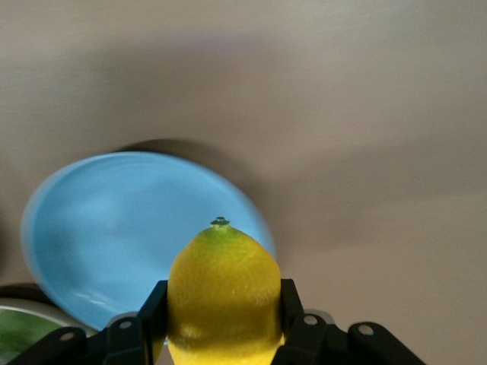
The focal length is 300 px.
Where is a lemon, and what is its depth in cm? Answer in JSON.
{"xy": [224, 283], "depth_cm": 12.1}
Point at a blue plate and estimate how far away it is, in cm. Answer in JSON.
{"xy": [109, 222], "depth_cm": 24.6}
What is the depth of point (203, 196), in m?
0.233
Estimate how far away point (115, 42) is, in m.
0.196
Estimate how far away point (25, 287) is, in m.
0.289
